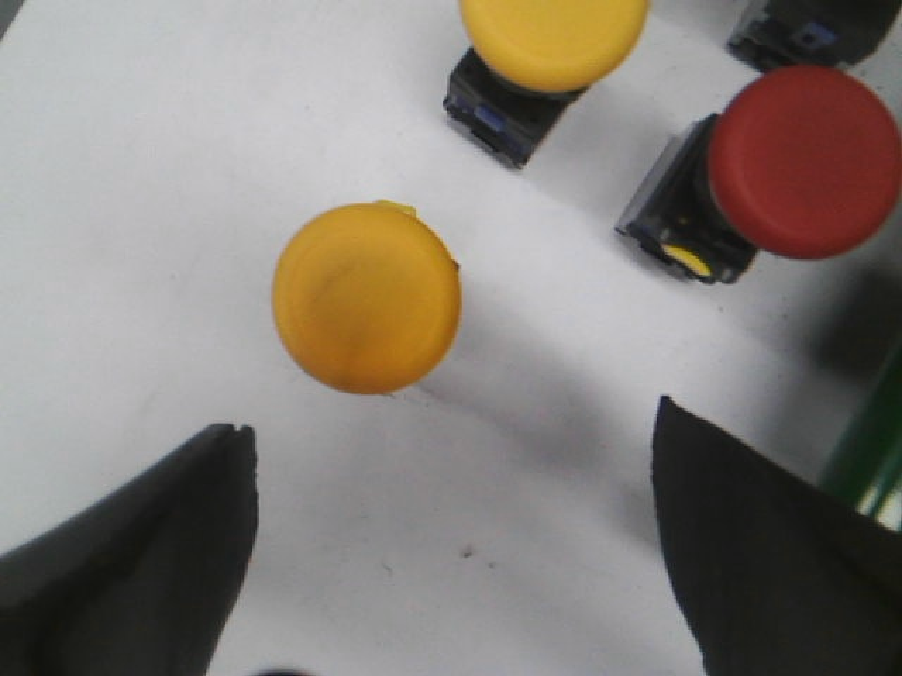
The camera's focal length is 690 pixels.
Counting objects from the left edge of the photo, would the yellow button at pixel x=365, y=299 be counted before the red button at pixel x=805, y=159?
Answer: yes
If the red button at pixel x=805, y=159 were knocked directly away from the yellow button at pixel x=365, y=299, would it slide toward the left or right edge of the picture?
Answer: right
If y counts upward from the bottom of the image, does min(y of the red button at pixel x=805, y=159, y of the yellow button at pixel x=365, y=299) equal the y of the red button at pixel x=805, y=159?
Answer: no
